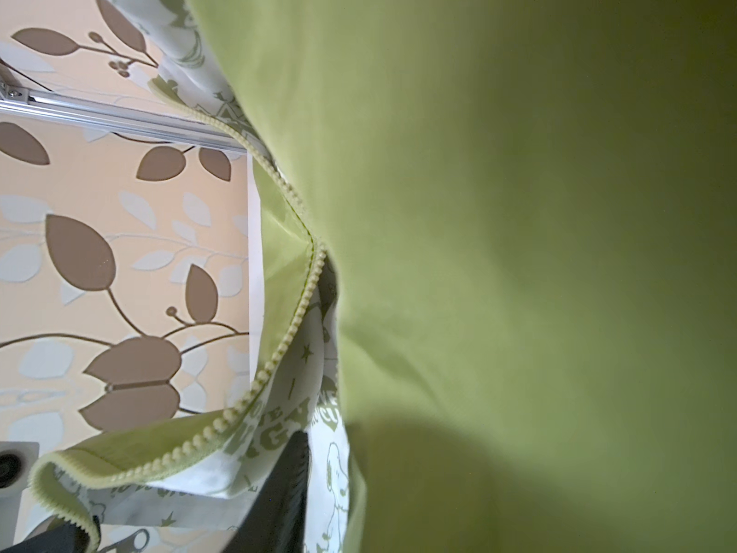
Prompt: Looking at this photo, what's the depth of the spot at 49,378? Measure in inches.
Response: 18

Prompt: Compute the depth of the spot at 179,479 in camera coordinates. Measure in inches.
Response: 4

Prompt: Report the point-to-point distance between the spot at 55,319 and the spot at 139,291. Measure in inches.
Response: 5

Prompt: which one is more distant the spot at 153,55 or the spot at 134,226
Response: spot at 134,226

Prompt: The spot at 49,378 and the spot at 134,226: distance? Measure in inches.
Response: 10

